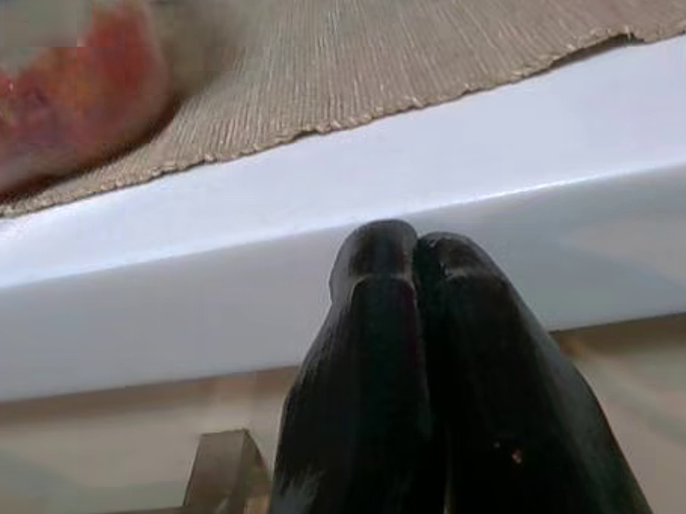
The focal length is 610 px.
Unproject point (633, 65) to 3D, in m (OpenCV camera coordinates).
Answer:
(0.055, -0.036, 0.110)

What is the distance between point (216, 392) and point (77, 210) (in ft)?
0.188

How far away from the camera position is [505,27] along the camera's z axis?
132 millimetres

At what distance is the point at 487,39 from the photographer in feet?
0.428

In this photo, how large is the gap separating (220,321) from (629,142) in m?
0.081

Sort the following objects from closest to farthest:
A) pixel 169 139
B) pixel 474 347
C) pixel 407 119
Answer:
1. pixel 474 347
2. pixel 407 119
3. pixel 169 139

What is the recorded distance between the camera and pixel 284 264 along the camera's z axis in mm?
110

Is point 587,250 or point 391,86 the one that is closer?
point 587,250

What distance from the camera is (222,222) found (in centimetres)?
11.4

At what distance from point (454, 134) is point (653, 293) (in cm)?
4.5

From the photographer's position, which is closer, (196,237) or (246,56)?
(196,237)

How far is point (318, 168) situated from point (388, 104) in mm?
21

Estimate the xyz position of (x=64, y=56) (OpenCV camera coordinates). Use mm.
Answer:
(-60, -43, 129)

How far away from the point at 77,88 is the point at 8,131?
1.7 cm

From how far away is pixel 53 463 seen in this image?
7.01 inches

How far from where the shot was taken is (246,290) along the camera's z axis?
11.5 centimetres

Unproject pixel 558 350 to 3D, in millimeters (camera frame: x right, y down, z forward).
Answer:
(27, 11, 75)

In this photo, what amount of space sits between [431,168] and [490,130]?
0.014 meters

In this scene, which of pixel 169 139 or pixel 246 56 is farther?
pixel 246 56

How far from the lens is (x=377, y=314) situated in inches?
2.80

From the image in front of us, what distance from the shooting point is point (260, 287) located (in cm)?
11.4

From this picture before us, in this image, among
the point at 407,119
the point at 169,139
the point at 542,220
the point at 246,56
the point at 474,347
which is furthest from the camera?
the point at 246,56

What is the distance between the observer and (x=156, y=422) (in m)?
0.166
